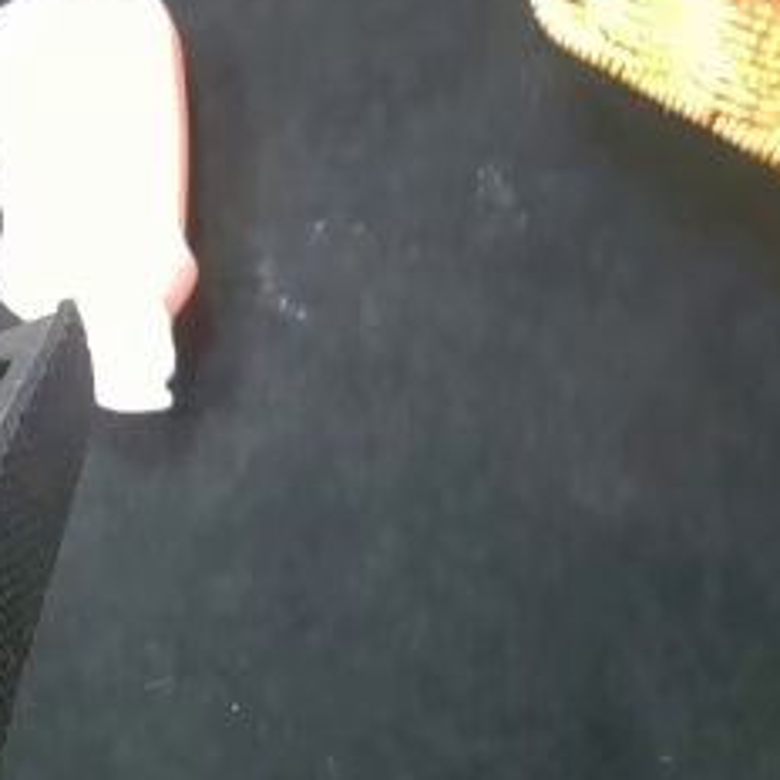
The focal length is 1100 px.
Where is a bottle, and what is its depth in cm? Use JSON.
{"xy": [82, 45], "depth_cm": 28.3}
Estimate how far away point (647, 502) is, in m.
0.248
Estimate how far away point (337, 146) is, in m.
0.294
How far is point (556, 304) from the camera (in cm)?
26.8
